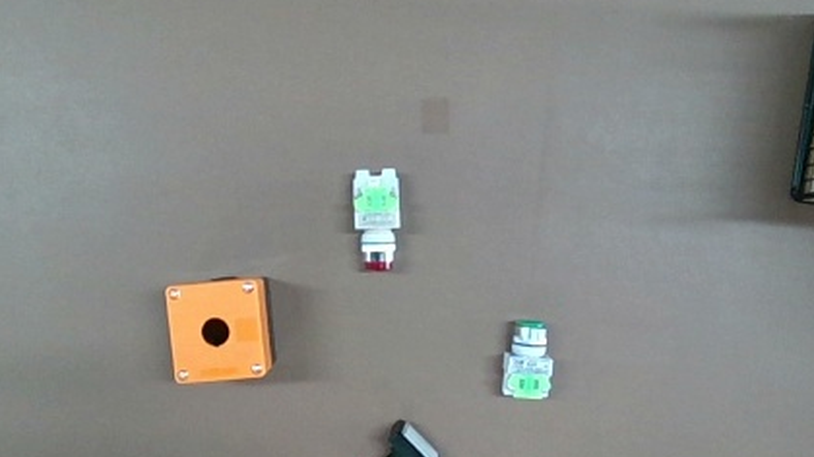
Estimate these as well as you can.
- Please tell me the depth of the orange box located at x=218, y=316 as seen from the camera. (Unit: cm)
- 58.3 cm
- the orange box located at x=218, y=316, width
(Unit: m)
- 0.076 m
